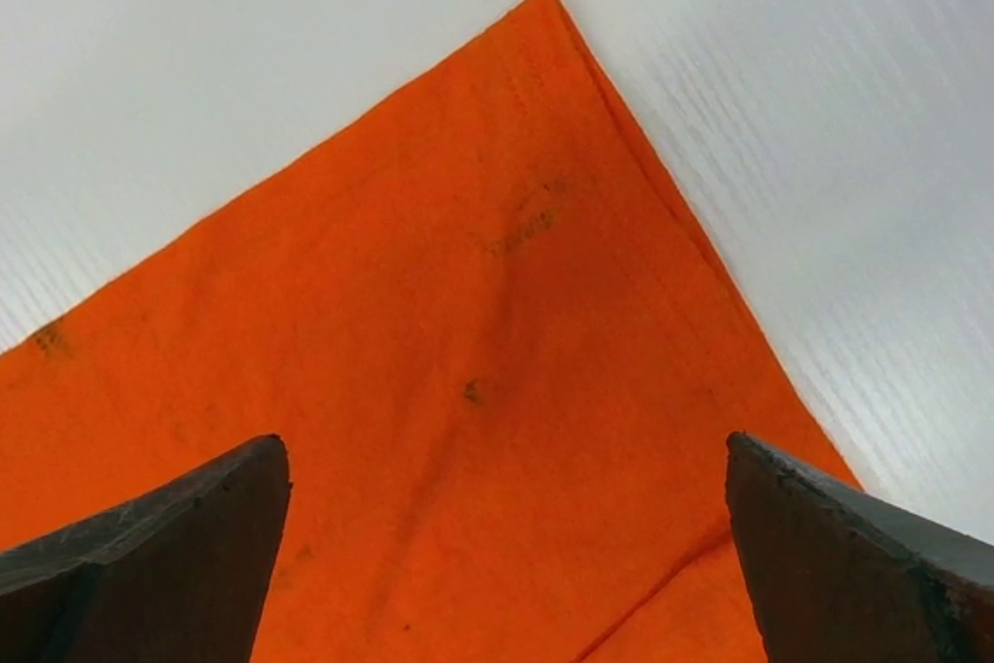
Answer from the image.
To center the gripper on the orange cloth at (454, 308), go left or right? Reply in plain English. left
Looking down the gripper's axis, how far ahead of the tips is the orange cloth? Reply in plain English. 0.069m in the pointing direction.
